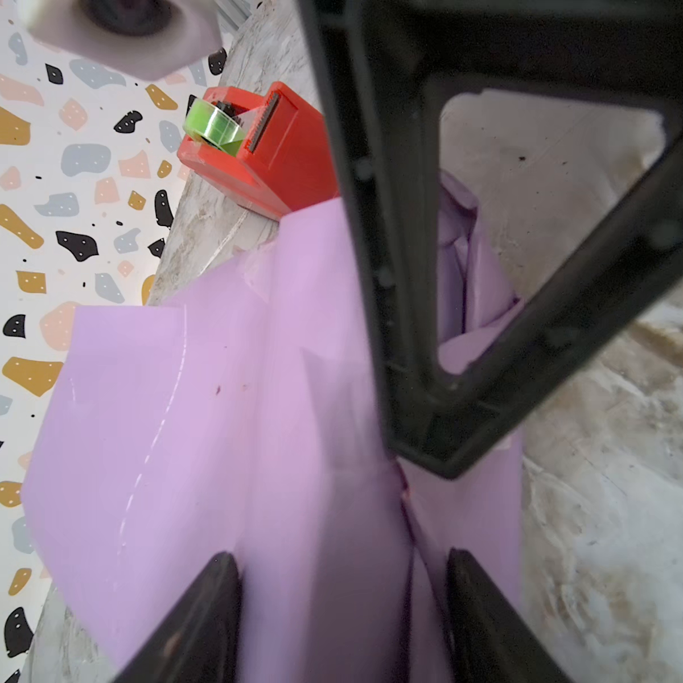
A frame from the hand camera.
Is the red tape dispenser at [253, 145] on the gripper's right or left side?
Left.

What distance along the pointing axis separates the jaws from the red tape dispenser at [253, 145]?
17.4 centimeters.

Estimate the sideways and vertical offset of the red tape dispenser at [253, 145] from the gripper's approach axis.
4.8 centimeters left, 9.2 centimeters up.

